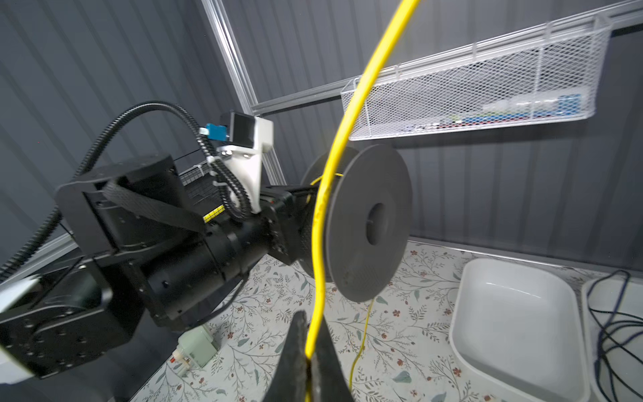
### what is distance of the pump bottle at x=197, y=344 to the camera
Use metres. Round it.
Around 0.54 meters.

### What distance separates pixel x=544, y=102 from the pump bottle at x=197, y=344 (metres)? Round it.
Around 0.81 meters, point to point.

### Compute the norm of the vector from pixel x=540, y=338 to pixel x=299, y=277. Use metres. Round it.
approx 0.55 meters

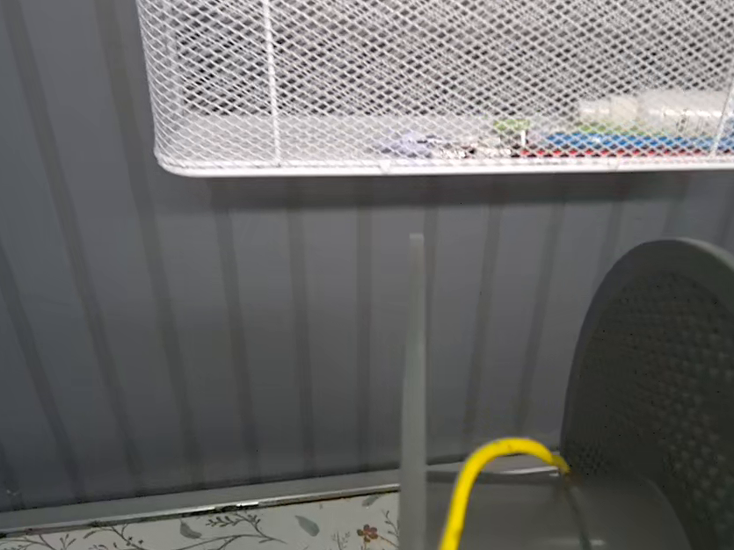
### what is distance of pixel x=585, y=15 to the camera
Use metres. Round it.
Around 0.35 meters.

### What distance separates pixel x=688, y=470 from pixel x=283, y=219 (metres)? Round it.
Around 0.40 meters, point to point.

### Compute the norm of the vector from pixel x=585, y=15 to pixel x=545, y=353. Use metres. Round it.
approx 0.33 meters

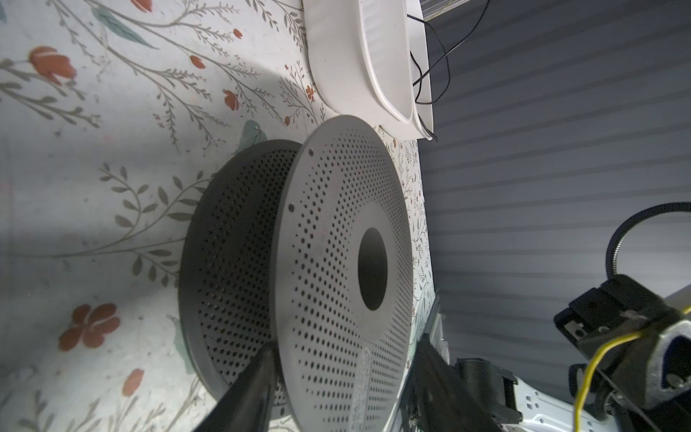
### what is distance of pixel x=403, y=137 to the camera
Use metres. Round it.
Around 0.44 meters.

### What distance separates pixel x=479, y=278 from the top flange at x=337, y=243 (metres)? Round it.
Around 0.68 meters, point to point.

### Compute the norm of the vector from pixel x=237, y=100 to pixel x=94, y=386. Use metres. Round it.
approx 0.15 meters

